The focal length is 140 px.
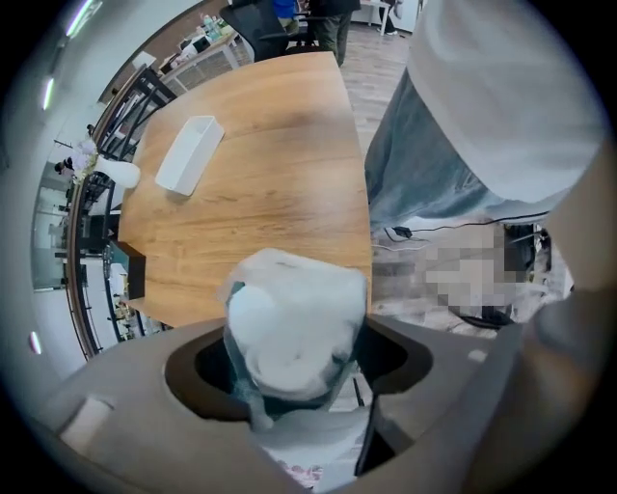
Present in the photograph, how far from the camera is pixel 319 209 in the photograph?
11.25 inches

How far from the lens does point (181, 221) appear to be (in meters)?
0.33

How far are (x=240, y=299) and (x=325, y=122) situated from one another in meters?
0.41

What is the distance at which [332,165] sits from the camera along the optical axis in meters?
0.29

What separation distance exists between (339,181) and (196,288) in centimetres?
42.5

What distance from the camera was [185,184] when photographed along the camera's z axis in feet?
0.97

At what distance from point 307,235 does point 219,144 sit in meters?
0.36

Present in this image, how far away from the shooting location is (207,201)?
1.043 feet

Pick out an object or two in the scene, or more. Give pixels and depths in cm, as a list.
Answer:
- soft white packet [295, 324]: 6.4 cm

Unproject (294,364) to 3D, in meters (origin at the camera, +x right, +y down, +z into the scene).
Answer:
(-0.005, 0.056, 0.058)

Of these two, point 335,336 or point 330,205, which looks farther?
point 330,205

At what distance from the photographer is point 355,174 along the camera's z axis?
280mm

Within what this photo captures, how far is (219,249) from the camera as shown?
1.012ft

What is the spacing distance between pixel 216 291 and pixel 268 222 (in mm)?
206

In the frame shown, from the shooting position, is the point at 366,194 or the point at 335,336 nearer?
the point at 335,336

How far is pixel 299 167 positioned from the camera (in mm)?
294

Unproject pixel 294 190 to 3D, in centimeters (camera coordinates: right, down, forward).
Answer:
(-2.2, -11.4, 29.3)

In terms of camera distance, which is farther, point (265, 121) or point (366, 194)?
point (265, 121)
